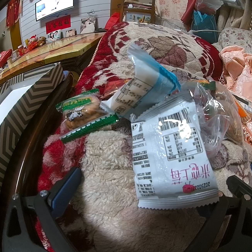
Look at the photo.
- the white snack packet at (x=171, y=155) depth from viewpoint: 7 cm
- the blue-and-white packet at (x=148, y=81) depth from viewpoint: 8 cm
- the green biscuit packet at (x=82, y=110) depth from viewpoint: 12 cm
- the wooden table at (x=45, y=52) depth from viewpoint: 43 cm
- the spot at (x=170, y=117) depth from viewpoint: 8 cm
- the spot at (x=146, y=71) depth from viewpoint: 7 cm
